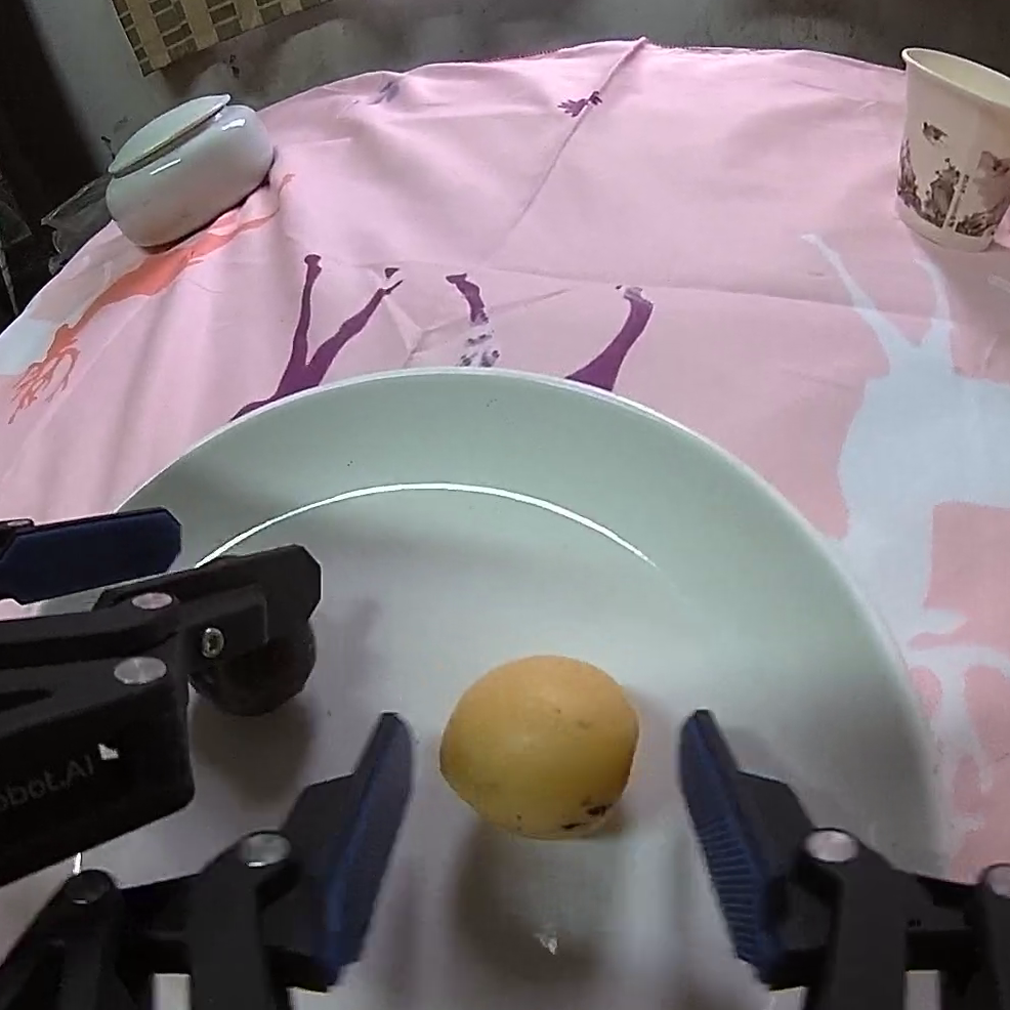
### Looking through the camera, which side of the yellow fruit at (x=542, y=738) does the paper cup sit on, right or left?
right

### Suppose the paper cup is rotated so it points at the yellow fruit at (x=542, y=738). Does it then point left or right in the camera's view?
left

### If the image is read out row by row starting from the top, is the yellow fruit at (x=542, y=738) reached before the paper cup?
no

